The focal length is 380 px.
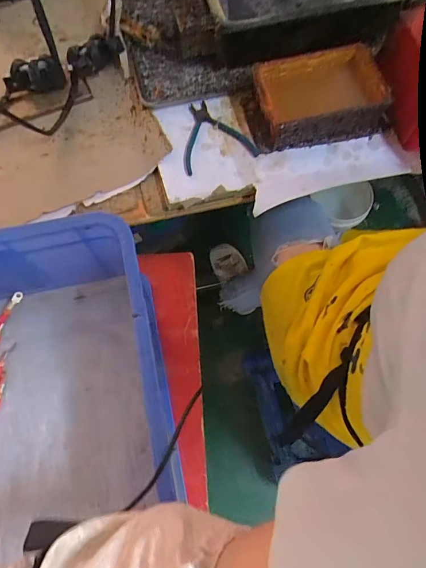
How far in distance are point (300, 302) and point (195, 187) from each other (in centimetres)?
25.7

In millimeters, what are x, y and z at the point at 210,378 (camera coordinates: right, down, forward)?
(-9, 320, 1275)

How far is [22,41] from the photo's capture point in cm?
79.1

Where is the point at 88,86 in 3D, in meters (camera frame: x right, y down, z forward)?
(-0.246, -0.390, 0.735)

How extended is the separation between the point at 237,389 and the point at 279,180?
2.696 feet

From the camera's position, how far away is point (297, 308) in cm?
57.4

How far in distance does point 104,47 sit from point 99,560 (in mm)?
785

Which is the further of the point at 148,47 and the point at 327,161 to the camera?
the point at 148,47

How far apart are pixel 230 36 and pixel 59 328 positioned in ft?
1.874

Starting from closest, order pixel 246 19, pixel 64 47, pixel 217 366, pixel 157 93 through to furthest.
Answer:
pixel 246 19
pixel 157 93
pixel 64 47
pixel 217 366

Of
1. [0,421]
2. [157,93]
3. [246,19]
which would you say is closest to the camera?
[0,421]

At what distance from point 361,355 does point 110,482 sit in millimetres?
388

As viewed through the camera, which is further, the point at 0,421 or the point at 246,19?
the point at 246,19

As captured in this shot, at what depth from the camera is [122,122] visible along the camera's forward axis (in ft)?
2.312

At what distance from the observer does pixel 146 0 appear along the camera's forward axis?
79.9cm

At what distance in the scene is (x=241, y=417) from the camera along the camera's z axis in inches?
49.14

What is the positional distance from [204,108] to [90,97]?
23.3cm

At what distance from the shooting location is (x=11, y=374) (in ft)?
1.928

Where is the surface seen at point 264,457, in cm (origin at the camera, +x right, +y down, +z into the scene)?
(16.6, 55.4, 121.0)

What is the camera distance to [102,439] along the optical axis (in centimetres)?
55.8

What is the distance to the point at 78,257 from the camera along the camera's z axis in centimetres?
54.3

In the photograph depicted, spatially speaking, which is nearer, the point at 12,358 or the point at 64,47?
the point at 12,358

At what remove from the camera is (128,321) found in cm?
61.8
